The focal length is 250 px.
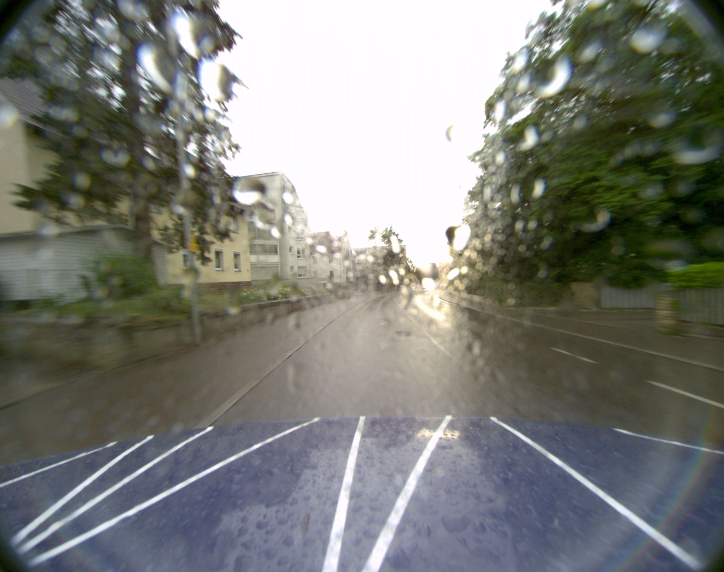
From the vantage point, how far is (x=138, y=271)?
6.16m

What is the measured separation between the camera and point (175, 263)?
13967mm

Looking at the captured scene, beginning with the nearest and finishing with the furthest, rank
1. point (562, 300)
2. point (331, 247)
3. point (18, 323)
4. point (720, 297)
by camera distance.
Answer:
point (18, 323), point (720, 297), point (562, 300), point (331, 247)

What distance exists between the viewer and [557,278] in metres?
13.4

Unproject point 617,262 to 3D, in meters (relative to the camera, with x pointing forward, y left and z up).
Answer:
(10.36, -10.38, 1.07)

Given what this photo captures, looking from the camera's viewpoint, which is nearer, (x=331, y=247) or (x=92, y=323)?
(x=92, y=323)

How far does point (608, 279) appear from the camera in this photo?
11.1 metres

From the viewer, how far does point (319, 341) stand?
7923 millimetres

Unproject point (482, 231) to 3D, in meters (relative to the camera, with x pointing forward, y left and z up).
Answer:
(15.63, -7.30, 3.54)

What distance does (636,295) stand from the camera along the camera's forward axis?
10969 mm

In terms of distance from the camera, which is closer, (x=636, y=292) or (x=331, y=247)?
(x=636, y=292)

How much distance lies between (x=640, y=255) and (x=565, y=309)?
11.2ft

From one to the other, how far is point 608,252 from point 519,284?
14.5ft

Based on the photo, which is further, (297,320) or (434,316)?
(434,316)

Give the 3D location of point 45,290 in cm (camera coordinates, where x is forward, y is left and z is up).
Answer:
(599, 749, -3)

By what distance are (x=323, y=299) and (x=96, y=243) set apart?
48.8 ft

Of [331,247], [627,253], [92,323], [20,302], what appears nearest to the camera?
[92,323]

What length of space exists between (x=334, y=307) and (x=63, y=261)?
1462cm

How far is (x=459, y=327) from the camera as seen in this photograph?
954cm

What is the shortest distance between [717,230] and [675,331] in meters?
9.86

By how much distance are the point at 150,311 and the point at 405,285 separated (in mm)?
69364

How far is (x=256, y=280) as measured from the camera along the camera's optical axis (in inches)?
1083

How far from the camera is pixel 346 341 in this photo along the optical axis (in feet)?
25.4
